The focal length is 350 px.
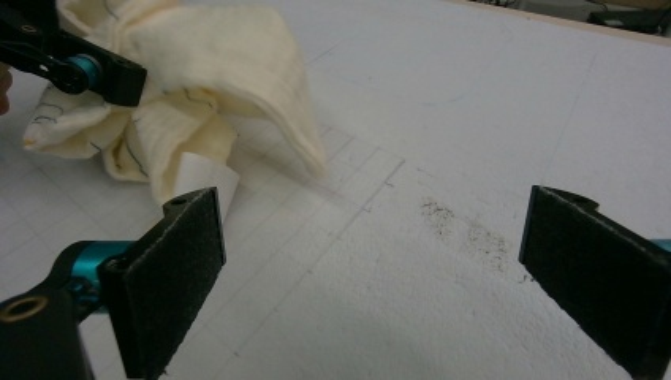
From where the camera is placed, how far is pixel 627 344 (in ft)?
0.22

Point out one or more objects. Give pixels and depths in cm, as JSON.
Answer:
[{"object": "cloth", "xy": [214, 64], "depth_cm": 17.6}]

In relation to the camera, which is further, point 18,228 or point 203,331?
point 18,228

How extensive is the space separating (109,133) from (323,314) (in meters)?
0.16

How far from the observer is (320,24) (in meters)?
0.36

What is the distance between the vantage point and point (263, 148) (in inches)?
9.06

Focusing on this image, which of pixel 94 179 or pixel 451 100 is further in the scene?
pixel 451 100

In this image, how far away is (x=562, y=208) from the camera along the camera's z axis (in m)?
0.08

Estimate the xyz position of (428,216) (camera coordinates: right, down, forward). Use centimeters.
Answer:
(5.0, 1.4, 18.6)

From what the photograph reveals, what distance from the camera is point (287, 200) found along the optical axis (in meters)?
0.20

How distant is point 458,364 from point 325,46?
0.29m

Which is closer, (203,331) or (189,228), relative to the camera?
(189,228)

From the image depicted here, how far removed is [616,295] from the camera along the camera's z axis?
7.0cm

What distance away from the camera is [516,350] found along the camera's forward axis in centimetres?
13.9

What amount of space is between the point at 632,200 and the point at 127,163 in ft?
0.95

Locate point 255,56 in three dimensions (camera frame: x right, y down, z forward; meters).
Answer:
(-0.042, -0.070, 0.181)

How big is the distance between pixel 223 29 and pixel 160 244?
0.15 metres

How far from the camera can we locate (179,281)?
7.5 centimetres
